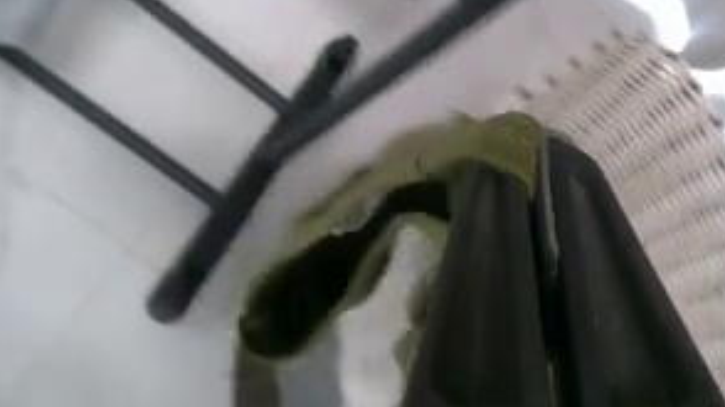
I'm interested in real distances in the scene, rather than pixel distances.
distance the point at x=250, y=265 to the point at x=213, y=35	27.2 centimetres
estimated depth of the point at x=718, y=262	66.4 centimetres
the point at x=351, y=1 range from camera	104.5 centimetres
the point at x=8, y=245 depth	82.6 centimetres
